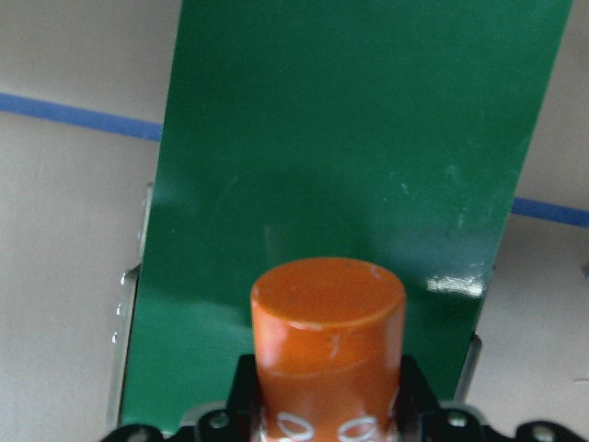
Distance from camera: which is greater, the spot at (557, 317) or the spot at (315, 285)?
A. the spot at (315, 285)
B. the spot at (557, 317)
B.

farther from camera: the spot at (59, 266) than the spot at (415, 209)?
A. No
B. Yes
B.

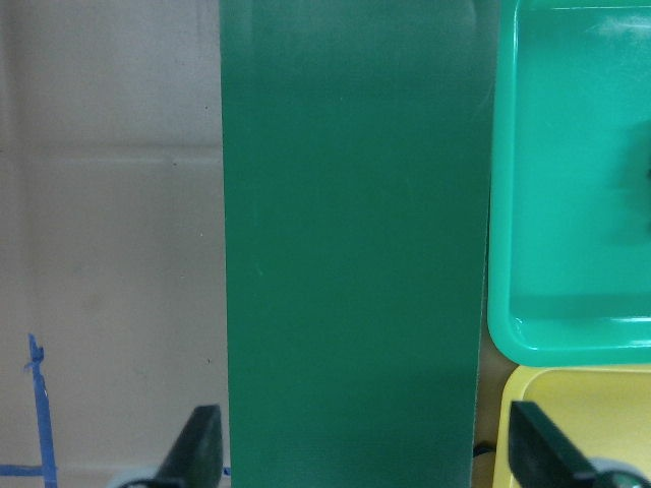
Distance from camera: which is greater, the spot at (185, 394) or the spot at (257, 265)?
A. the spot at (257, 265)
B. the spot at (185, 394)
B.

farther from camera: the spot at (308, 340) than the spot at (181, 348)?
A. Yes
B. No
B.

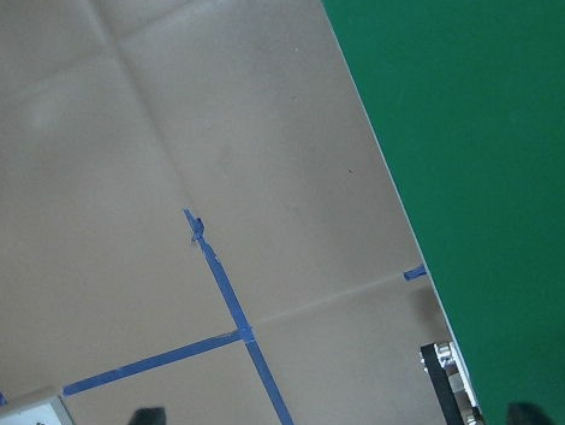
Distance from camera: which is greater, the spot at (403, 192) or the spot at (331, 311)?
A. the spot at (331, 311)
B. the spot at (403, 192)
A.

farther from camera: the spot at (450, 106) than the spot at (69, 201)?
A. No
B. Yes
A.

